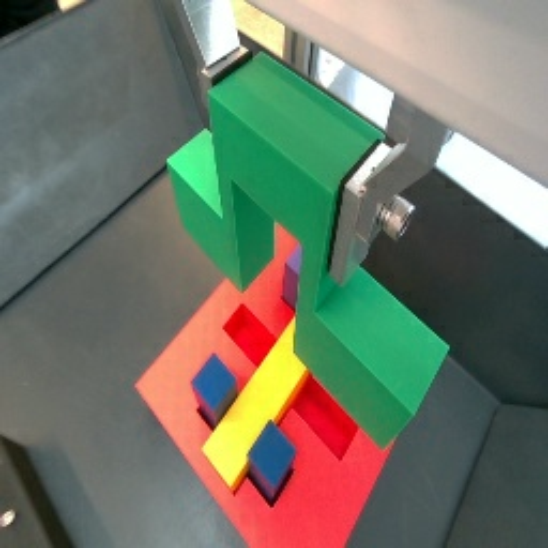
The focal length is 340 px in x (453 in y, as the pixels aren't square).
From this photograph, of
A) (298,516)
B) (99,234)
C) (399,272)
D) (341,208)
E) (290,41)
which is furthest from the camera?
(290,41)

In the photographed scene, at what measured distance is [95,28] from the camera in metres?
0.484

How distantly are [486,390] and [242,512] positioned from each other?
1.053 ft

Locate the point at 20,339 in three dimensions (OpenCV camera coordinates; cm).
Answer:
(-32.1, 6.4, 42.9)

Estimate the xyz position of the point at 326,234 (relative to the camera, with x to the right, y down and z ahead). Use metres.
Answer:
(0.021, -0.011, 0.120)

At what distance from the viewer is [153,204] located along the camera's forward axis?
0.525 m

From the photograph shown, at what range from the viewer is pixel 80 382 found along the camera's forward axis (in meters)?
0.408

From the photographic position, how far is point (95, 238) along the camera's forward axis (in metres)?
0.497

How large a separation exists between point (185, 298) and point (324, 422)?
21.9 cm

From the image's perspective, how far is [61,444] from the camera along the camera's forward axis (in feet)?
1.239

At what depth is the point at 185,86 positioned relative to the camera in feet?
1.853

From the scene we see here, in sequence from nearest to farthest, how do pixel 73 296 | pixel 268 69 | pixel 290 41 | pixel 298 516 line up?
1. pixel 268 69
2. pixel 298 516
3. pixel 73 296
4. pixel 290 41

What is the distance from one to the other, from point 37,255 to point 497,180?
0.615 metres

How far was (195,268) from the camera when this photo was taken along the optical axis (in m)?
0.478

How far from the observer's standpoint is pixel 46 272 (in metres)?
0.471

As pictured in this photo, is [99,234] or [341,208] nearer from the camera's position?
[341,208]

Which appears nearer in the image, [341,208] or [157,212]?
[341,208]

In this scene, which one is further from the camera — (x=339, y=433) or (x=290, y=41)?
(x=290, y=41)

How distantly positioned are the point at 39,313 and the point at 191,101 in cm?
34.1

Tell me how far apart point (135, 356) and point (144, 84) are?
324mm

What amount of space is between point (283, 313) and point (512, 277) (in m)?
0.234

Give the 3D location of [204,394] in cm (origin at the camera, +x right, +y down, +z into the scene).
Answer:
(-5.6, 8.1, 29.6)

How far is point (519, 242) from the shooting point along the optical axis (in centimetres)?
30.3
